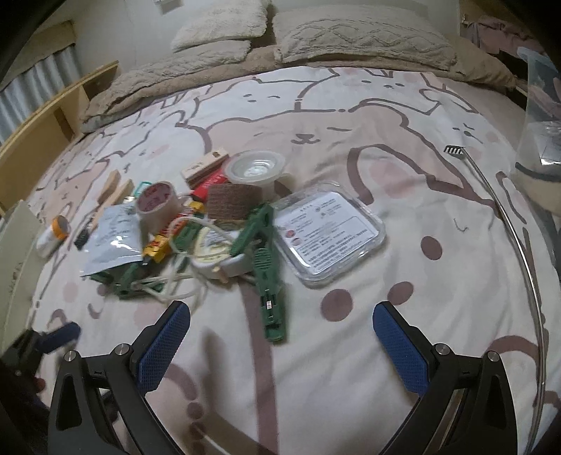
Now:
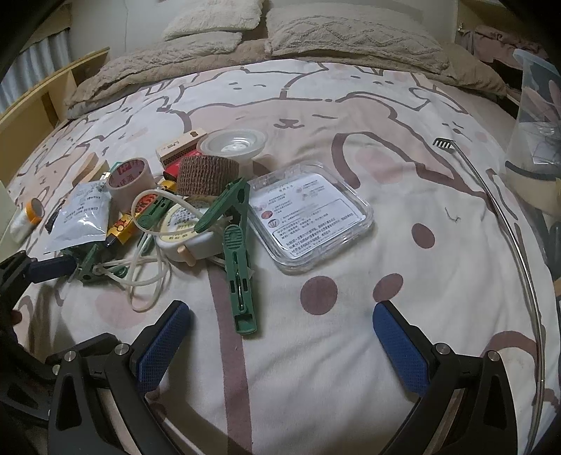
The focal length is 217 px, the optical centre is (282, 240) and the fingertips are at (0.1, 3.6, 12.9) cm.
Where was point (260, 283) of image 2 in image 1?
[286, 296]
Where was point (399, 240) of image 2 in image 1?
[409, 252]
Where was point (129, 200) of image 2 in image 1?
[158, 221]
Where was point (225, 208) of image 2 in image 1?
[254, 233]
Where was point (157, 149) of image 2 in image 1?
[182, 170]
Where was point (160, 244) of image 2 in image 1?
[195, 264]
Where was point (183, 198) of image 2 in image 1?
[212, 221]
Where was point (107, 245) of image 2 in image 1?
[143, 264]
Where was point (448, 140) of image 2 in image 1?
[458, 147]
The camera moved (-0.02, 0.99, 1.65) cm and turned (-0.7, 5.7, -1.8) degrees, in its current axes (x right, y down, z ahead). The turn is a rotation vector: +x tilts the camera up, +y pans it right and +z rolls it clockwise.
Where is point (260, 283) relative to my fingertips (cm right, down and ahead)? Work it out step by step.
Same point in image 1: (286, 296)
Lens distortion: too large to triangulate
Depth ≈ 11.4 cm
Right of the camera = (x - centre x) * depth / focal length = (260 - 282) * 11.4 / 217 = -1.2 cm
Down from the camera = (y - centre y) * depth / focal length = (283 - 240) * 11.4 / 217 = 2.3 cm
Offset = (right, down, depth) - fingertips = (-1.2, 2.3, 11.4) - (0.1, 3.6, 12.9) = (-1.3, -1.3, -1.5) cm
Between the fingers? maybe
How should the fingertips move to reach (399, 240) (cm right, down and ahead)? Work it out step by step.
Same point in image 1: (409, 252)
Lens distortion: too large to triangulate
Depth ≈ 12.3 cm
Right of the camera ≈ 7.4 cm
Down from the camera ≈ 0.0 cm
Offset = (right, down, depth) - fingertips = (7.4, 0.0, 12.3) - (0.1, 3.6, 12.9) = (7.3, -3.6, -0.6) cm
Between the fingers? no
